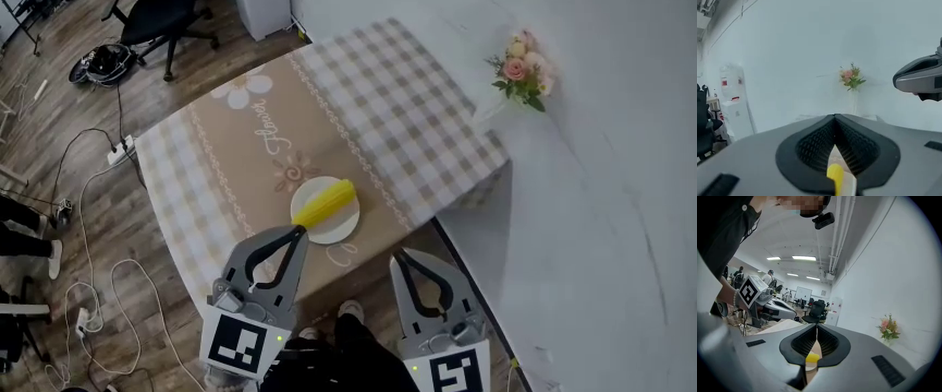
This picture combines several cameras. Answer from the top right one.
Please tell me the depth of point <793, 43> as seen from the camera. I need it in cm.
76.8 cm

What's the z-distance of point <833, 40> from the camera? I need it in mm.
626 mm

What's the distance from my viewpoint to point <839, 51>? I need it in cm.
63.4 cm

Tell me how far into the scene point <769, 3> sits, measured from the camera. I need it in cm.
74.1 cm

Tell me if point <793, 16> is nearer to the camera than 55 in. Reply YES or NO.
YES

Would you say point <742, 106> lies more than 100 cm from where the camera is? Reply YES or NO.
YES

